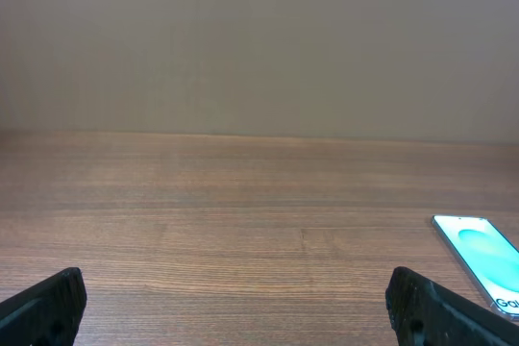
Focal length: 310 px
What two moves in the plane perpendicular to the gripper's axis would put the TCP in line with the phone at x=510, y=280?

Right: 27.6 centimeters and down: 16.2 centimeters

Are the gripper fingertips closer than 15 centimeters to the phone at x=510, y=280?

No

